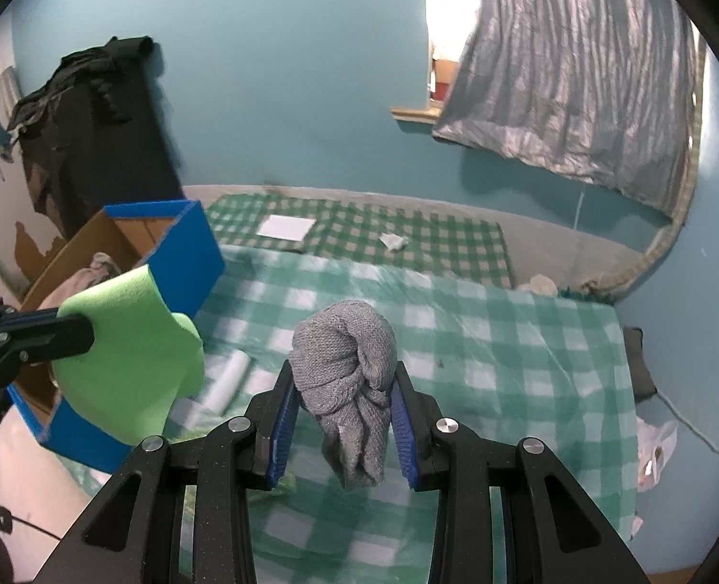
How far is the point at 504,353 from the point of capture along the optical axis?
282mm

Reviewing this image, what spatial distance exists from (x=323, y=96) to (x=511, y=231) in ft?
2.606

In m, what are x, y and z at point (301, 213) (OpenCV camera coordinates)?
(-0.207, -0.284, 1.029)

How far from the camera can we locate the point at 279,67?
2.354ft

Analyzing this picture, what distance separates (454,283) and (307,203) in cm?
82.8

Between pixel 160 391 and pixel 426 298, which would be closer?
pixel 160 391

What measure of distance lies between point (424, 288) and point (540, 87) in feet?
2.362

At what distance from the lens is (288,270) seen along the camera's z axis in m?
0.368

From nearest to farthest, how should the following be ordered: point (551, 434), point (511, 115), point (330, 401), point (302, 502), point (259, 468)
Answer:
point (259, 468), point (330, 401), point (302, 502), point (551, 434), point (511, 115)

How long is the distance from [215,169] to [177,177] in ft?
0.831

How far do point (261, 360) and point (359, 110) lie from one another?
0.823m

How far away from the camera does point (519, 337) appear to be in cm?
29.4

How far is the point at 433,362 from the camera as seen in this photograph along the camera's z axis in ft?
0.920

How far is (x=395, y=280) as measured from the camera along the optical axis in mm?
355

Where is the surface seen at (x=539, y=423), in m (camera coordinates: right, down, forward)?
(0.177, 0.126, 0.227)

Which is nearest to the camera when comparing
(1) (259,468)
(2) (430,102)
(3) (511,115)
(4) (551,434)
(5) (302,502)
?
(1) (259,468)

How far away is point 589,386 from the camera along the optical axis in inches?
9.47

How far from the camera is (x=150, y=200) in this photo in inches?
40.19

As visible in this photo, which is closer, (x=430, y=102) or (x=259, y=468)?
(x=259, y=468)

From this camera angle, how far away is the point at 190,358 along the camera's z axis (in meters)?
0.153

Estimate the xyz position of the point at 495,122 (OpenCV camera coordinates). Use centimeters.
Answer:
(39.3, -48.2, 67.7)

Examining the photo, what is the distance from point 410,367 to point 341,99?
2.776 feet

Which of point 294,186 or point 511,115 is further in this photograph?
point 294,186
